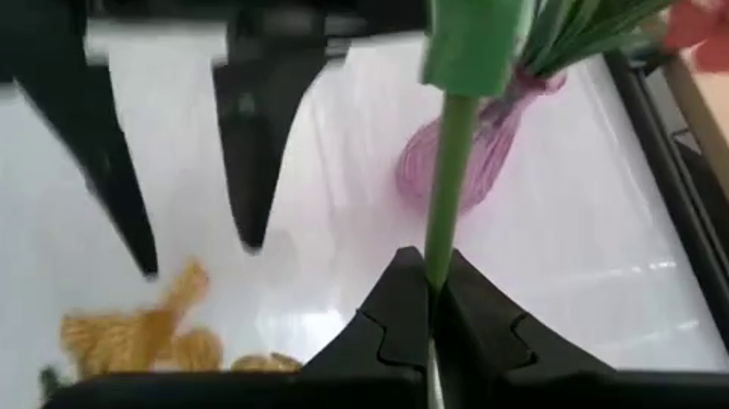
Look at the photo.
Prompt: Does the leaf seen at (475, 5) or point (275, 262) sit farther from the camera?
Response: point (275, 262)

